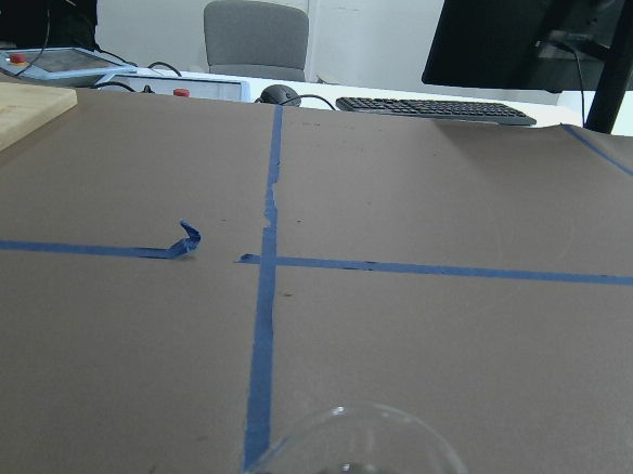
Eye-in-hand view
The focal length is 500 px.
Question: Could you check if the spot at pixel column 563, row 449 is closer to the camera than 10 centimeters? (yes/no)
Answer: No

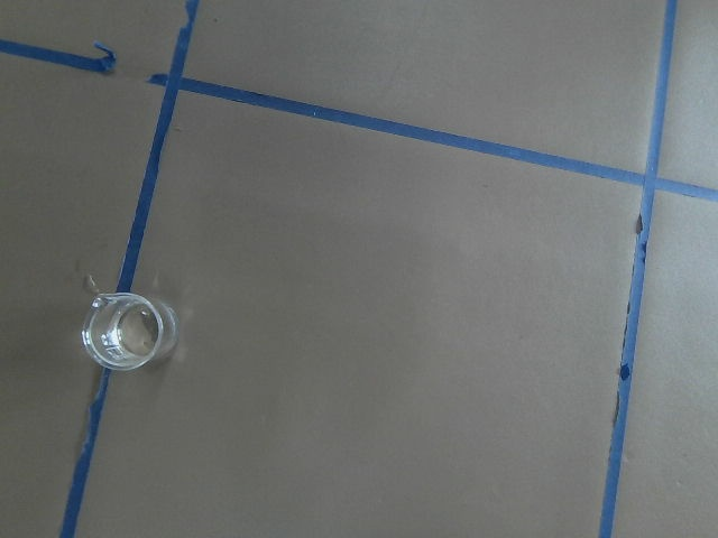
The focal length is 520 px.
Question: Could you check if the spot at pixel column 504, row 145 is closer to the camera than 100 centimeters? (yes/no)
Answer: Yes

